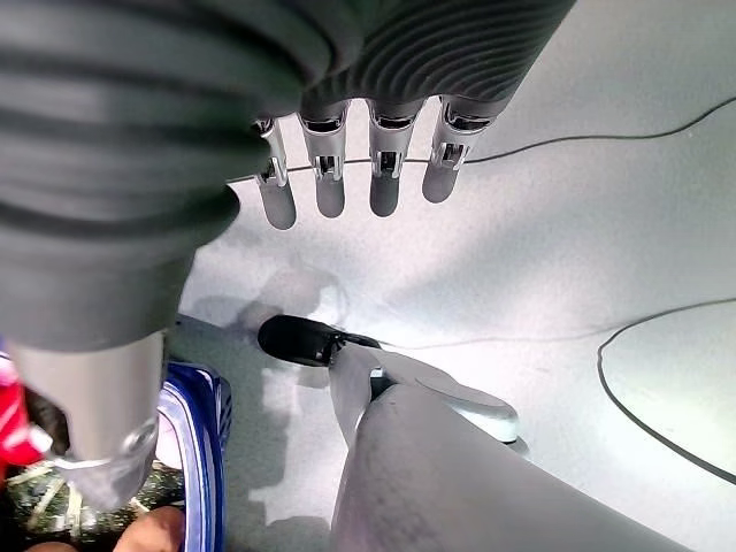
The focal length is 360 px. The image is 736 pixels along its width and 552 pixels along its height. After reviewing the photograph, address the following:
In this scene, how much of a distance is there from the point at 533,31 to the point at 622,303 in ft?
2.295

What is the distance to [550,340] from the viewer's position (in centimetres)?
61.0

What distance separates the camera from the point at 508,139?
2.050 feet

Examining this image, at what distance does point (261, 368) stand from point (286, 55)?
556 mm

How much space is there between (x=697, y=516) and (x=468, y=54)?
0.912 metres

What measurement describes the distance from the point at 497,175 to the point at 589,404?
1.358 feet

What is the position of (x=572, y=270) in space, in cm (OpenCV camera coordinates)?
(37.4, -3.3, 61.7)

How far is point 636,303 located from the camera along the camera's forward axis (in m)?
0.622

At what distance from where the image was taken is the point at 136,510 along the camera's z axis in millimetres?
397

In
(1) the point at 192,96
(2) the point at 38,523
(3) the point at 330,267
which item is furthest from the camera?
(3) the point at 330,267

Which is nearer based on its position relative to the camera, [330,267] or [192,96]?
[192,96]

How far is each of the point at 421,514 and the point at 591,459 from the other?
684 mm

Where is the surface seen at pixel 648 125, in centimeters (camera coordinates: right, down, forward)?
(53.1, -29.4, 65.0)

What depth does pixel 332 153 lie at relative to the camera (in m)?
0.160

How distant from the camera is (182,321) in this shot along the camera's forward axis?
569 millimetres

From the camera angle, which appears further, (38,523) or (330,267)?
(330,267)

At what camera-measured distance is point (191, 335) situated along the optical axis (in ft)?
1.857

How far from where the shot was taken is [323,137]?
147mm

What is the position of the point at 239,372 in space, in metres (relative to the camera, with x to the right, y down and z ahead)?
(-0.172, 0.126, 0.564)

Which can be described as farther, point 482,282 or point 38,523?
point 482,282

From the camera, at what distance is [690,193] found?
0.645m

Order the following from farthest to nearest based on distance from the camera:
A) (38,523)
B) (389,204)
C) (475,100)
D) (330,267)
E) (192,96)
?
(330,267)
(38,523)
(389,204)
(475,100)
(192,96)

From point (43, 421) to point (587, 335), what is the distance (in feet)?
2.337
